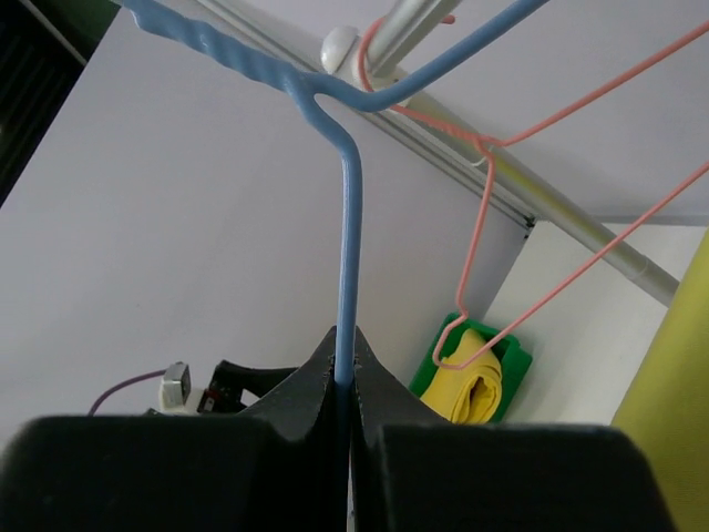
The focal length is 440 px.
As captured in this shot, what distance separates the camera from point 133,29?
0.794 metres

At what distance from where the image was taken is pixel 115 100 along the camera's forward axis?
0.802m

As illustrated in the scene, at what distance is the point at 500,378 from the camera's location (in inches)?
27.23

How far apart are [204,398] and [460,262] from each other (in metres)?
0.640

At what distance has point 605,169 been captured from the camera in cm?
65.1

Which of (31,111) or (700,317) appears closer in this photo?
(700,317)

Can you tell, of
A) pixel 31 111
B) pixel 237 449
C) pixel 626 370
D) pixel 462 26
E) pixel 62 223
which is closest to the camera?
pixel 237 449

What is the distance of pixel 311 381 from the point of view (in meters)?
0.094

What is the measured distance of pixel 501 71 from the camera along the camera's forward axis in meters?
0.569

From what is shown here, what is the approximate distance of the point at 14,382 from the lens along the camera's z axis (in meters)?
0.818

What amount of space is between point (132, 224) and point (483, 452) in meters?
0.919

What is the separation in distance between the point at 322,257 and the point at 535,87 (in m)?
0.520

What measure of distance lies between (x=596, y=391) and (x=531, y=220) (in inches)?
19.04

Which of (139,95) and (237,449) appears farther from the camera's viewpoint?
(139,95)

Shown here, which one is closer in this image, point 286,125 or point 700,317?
point 700,317

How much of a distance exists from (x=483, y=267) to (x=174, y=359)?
70.8 cm

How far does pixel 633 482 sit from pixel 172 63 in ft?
3.136

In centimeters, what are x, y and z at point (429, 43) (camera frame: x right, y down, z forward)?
(10.4, -31.3, 59.8)

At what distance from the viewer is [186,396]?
556mm

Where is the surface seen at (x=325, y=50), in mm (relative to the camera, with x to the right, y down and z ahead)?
(-19, -140, 275)

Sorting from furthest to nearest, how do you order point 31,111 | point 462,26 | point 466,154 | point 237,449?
1. point 31,111
2. point 462,26
3. point 466,154
4. point 237,449

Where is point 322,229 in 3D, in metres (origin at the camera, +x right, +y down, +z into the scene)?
(-0.067, -0.084, 0.920)

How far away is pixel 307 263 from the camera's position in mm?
920
